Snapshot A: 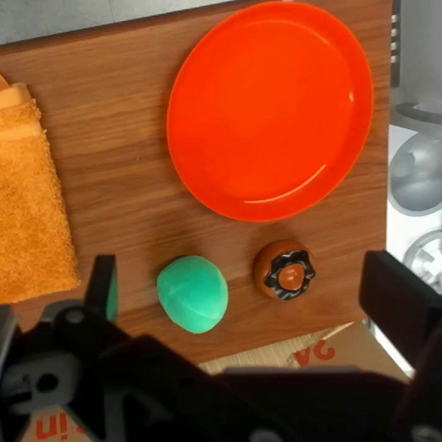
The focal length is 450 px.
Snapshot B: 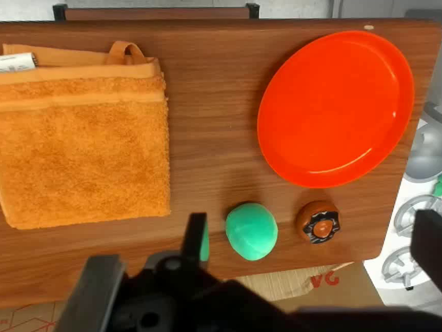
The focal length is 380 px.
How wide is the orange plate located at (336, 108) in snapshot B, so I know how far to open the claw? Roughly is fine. About 188 millimeters.
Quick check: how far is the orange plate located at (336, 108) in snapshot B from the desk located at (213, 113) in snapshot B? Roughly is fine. It comes to 144 millimeters.
